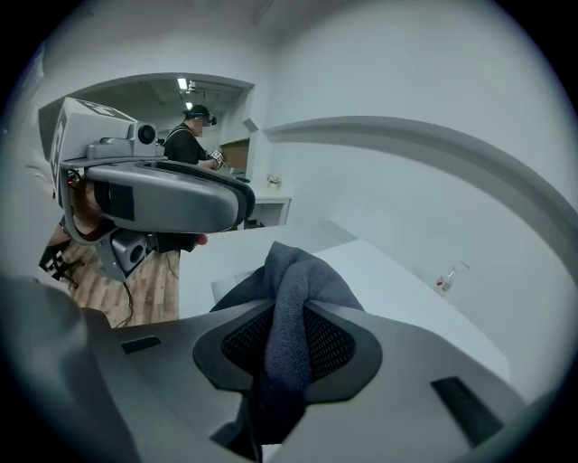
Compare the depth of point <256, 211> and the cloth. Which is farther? point <256, 211>
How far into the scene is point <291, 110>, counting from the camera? 105.4 centimetres
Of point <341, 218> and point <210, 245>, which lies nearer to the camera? point <210, 245>
